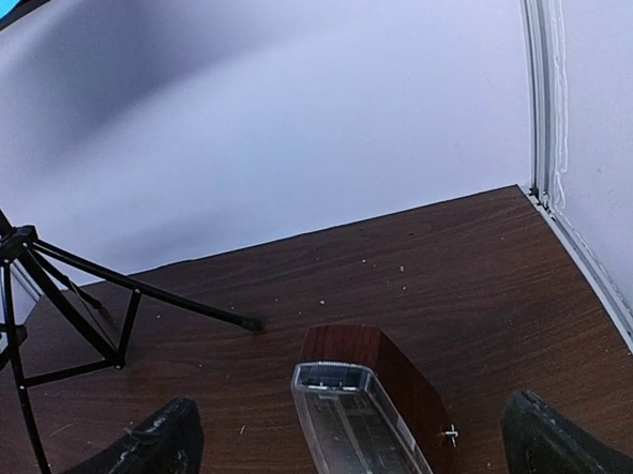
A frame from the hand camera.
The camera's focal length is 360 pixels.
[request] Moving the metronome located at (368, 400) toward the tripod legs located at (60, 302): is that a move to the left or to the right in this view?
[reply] left
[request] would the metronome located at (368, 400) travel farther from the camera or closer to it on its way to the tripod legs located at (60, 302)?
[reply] farther
